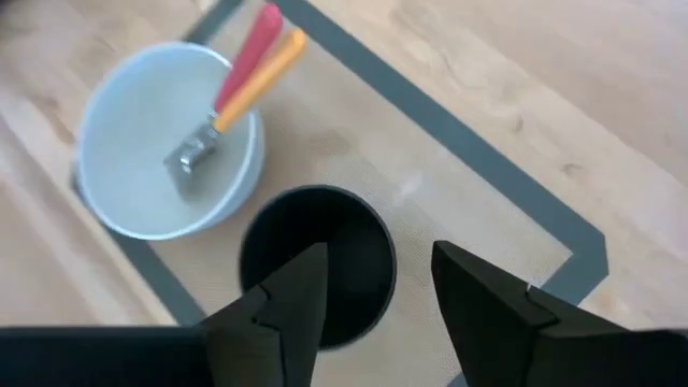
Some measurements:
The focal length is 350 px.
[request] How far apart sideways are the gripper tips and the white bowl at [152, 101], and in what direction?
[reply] 17.2 centimetres to the left
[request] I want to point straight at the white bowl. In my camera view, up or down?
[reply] up
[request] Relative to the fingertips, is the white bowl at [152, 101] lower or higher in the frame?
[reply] higher
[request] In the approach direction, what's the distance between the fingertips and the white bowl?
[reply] 20.2 centimetres
